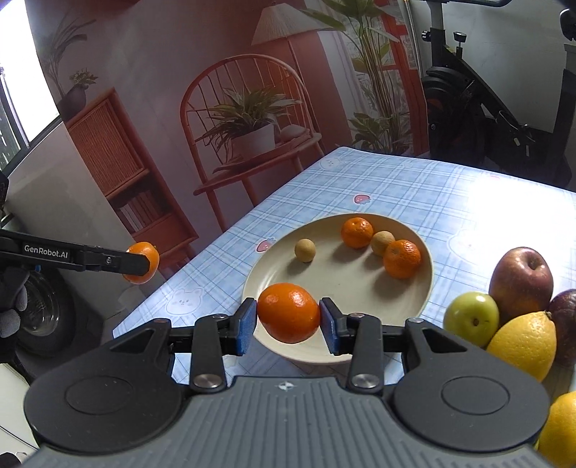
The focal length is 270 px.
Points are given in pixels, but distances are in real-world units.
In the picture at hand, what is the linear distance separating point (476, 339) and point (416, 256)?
0.334 feet

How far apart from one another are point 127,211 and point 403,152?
1046 mm

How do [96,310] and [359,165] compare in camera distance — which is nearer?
[359,165]

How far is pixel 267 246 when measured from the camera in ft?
1.247

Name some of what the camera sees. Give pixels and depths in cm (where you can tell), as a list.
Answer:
- yellow fruit (562, 428)
- dark mangosteen (565, 320)
- lemon (522, 345)
- green apple (470, 318): 15.3 cm
- red apple (520, 280)

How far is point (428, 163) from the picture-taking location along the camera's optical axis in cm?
41.3

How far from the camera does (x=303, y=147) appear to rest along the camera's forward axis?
0.865 metres

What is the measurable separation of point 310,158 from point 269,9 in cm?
53.5

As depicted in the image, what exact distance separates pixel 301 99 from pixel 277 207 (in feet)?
1.696

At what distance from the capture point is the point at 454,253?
25.0cm

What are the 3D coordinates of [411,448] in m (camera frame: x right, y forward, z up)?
(0.023, 0.034, -0.038)

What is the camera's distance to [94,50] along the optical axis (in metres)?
0.489

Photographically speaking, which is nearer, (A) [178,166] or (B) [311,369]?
(B) [311,369]

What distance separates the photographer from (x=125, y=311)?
1.236 metres

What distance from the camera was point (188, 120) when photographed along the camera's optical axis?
2.330 ft

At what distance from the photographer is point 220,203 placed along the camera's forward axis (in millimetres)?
877

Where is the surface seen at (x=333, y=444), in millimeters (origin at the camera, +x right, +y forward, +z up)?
(9, 38, -38)

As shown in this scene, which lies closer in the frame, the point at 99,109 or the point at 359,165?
the point at 359,165
